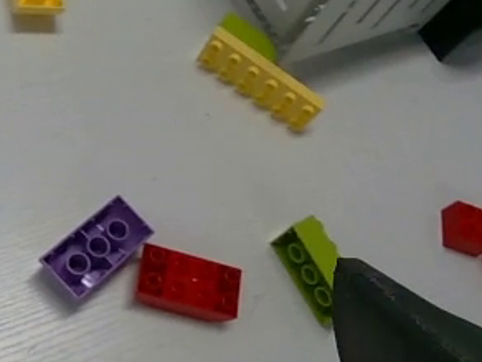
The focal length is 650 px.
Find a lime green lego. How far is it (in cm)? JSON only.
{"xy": [235, 25], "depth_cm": 46.6}
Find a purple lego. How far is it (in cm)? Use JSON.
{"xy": [109, 237], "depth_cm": 37.4}
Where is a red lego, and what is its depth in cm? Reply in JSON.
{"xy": [182, 283], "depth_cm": 37.9}
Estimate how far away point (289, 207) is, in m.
0.454
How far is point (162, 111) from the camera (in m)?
0.451
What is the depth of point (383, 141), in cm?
51.5
